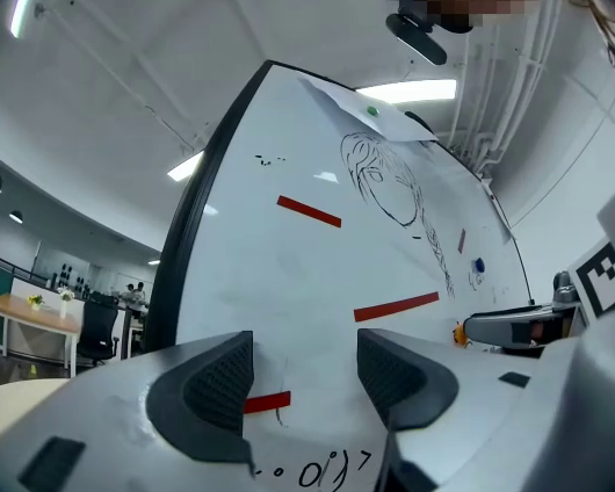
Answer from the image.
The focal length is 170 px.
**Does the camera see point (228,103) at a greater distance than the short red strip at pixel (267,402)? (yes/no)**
yes

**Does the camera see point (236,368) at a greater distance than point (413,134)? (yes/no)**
no

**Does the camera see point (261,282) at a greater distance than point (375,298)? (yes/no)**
no

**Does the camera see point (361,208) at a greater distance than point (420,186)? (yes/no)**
no

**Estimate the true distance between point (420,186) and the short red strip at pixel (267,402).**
34.9 centimeters

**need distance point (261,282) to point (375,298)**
9.9 centimeters

